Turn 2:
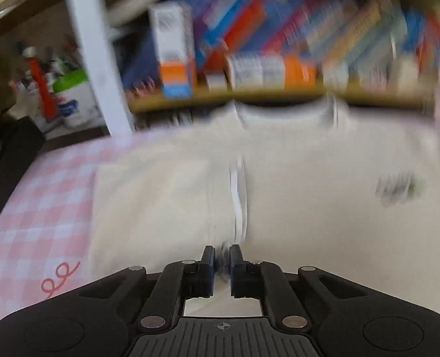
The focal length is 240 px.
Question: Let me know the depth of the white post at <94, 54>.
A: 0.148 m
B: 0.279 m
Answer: B

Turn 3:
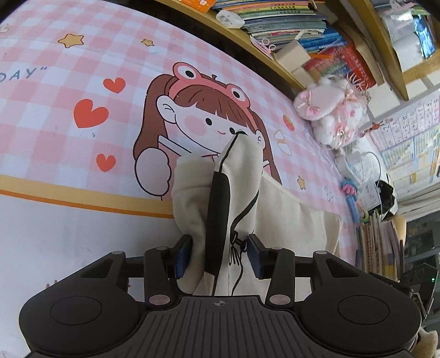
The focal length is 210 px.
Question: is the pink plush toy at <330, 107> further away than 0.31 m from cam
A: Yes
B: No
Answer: A

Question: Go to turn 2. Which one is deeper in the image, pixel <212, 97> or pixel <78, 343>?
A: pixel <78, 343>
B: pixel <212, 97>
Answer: B

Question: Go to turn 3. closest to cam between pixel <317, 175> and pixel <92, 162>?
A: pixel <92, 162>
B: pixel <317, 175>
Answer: A

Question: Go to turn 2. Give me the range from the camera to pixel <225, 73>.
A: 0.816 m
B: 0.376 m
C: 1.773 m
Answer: B

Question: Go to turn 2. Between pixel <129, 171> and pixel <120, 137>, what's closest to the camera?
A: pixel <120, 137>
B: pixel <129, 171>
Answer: B

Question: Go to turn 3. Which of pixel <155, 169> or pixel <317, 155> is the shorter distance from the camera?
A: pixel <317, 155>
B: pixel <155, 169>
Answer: B

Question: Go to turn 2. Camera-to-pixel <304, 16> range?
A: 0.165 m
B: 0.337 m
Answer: B

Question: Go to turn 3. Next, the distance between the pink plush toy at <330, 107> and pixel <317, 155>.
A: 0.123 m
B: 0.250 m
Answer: A

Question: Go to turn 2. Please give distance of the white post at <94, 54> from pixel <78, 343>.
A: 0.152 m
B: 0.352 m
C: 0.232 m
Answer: B

